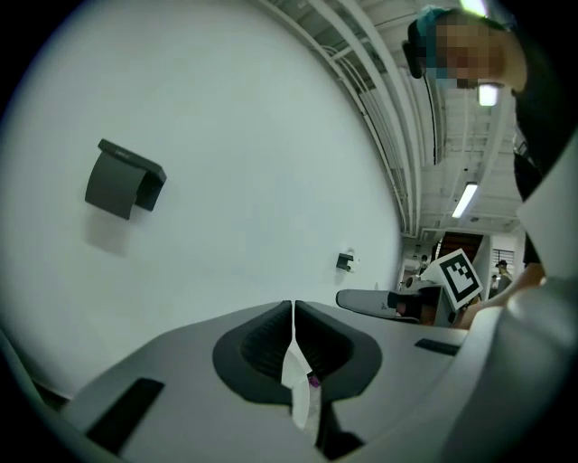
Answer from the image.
(1) I want to know how far the point at (237, 115) is from the camera. Use a full sentence.
Solution: The point at (237, 115) appears at a camera distance of 37.6 cm.
(2) Which is further into the scene, the point at (296, 109) or the point at (389, 286)? Use a full sentence.
Solution: Between the point at (296, 109) and the point at (389, 286), the object deeper in the scene is the point at (389, 286).
(3) What's the depth of the point at (251, 151) in this frame? Use a full sentence.
Solution: The point at (251, 151) lies at roughly 43.6 cm from the camera.
(4) Judge whether the point at (217, 227) lies more than 20 cm away from the camera.
Solution: yes
